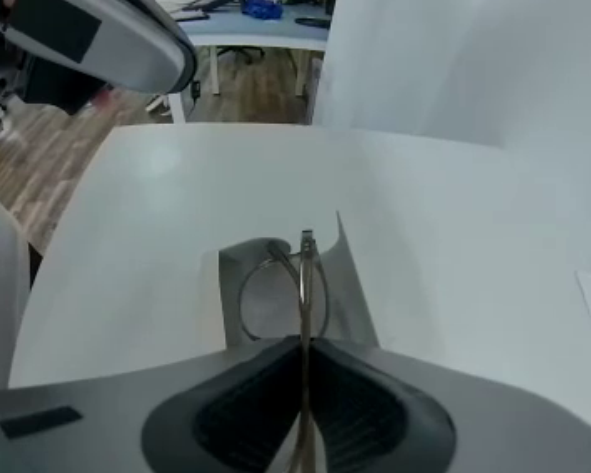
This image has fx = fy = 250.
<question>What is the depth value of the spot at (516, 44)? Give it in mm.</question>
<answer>approximately 263 mm</answer>
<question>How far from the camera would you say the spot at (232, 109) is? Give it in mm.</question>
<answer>approximately 1768 mm</answer>
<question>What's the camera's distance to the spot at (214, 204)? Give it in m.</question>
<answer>approximately 0.215 m</answer>
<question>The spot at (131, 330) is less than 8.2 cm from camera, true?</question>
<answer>no</answer>
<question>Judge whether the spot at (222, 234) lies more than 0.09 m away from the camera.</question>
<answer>yes</answer>
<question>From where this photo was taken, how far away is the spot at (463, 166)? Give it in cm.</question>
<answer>approximately 29.7 cm</answer>
